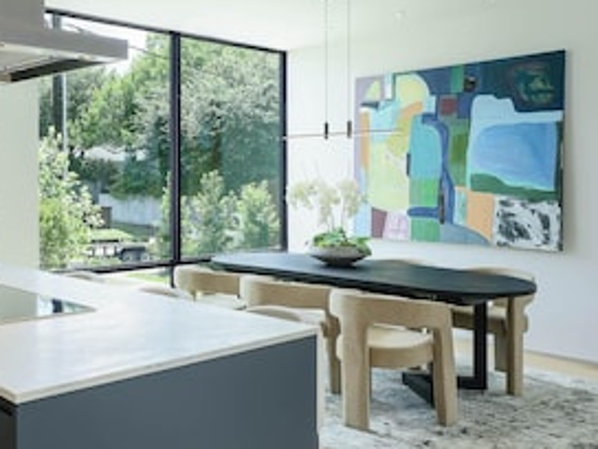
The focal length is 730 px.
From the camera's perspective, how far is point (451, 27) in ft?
20.7

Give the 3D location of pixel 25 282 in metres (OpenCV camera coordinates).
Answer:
(-1.12, 0.24, 2.83)

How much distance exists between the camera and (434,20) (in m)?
6.40

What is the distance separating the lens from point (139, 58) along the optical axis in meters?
6.16

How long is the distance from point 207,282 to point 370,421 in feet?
4.16

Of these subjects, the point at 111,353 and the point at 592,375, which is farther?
the point at 592,375

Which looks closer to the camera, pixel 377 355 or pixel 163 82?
pixel 377 355

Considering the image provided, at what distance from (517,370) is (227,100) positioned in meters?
3.66

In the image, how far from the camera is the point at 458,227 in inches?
246

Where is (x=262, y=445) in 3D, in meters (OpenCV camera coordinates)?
(-0.10, 0.56, 1.84)

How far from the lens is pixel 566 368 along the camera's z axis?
5.62 meters

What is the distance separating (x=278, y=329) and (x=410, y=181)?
468cm

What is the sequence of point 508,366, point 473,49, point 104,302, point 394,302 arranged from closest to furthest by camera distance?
point 104,302, point 394,302, point 508,366, point 473,49

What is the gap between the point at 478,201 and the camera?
6.16 m

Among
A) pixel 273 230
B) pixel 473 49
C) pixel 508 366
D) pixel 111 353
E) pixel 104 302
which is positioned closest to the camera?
pixel 111 353

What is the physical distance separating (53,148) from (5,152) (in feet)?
1.95

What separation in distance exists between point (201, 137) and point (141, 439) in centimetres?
534

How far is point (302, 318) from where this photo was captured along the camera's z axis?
3.32m

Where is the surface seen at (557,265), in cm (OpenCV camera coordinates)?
(188, 32, 591)

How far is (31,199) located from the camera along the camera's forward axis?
4.95 m

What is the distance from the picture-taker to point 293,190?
503cm

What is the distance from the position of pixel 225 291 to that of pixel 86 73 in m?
2.24

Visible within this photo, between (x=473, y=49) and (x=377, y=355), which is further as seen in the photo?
(x=473, y=49)
